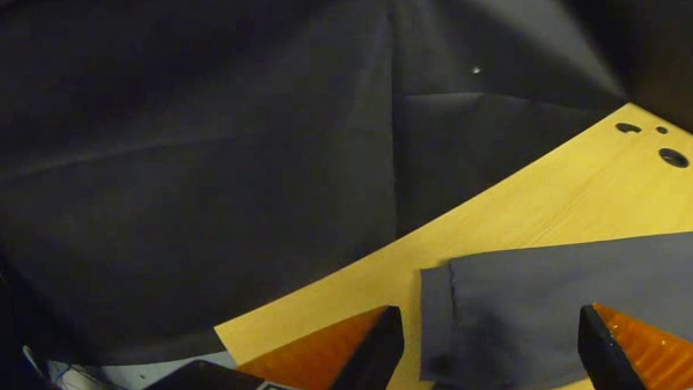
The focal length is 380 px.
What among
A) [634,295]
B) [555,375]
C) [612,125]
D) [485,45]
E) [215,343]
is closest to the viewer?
[555,375]

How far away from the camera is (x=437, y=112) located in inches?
25.50

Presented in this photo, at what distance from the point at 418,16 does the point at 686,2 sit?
0.448 metres

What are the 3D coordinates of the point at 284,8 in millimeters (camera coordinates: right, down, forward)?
(-124, -314, 515)

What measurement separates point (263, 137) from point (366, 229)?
31.5 centimetres

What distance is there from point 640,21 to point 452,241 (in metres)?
0.504

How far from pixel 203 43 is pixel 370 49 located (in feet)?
0.943

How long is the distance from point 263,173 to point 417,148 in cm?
29.6

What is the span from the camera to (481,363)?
8.61 inches

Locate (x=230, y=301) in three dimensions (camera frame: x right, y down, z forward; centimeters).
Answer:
(-28.1, 26.8, 78.7)

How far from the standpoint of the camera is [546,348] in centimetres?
22.0

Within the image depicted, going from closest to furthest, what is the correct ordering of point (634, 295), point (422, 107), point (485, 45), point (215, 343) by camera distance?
point (634, 295) < point (485, 45) < point (422, 107) < point (215, 343)

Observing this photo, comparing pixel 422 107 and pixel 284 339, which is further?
pixel 422 107

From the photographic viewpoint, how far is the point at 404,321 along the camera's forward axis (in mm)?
274

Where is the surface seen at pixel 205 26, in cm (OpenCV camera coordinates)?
(-24.4, -26.7, 49.2)

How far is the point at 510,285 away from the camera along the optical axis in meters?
0.273

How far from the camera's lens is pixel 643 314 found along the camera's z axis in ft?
0.731

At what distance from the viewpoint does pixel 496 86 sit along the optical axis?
60.4cm

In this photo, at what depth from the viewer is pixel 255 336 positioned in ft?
0.901

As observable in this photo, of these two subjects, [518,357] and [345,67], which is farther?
[345,67]

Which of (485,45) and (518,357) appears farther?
(485,45)

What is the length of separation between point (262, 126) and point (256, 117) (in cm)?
2.1

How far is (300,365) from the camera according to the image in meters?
0.121
